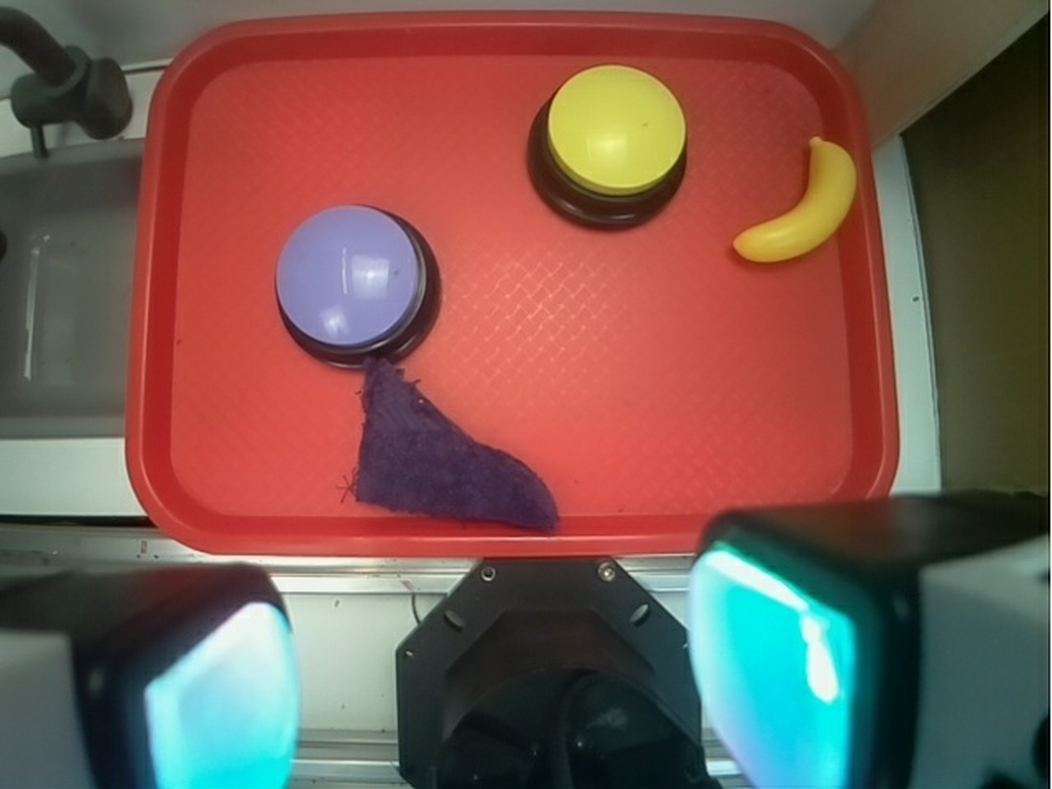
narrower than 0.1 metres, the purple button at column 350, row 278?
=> yep
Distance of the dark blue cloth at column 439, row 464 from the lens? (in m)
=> I'd say 0.268 metres.
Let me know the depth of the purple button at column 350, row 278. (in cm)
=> That's 25.5 centimetres.
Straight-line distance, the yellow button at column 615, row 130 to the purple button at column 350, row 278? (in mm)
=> It's about 148 millimetres.
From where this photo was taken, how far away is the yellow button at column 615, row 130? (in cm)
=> It's roughly 26.3 centimetres from the lens.
